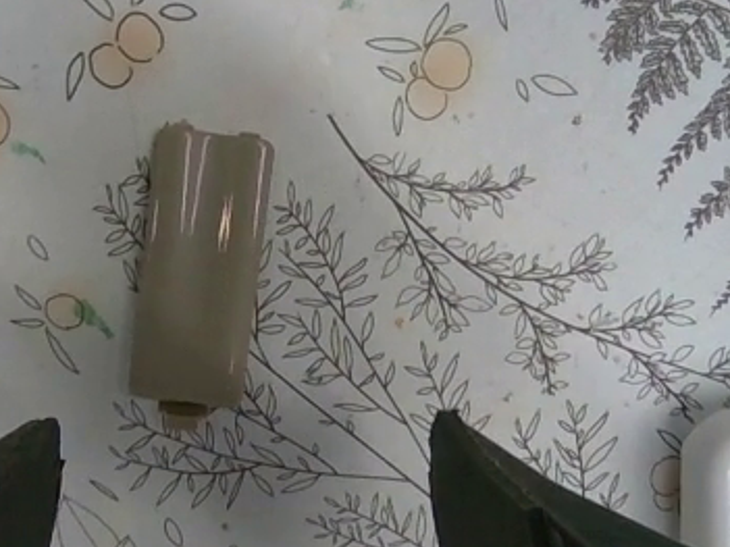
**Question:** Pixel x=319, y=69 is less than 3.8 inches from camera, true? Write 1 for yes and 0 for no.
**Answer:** 0

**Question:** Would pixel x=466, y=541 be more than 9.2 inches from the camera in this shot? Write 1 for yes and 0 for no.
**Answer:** 0

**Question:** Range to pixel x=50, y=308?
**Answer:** approximately 6.6 inches

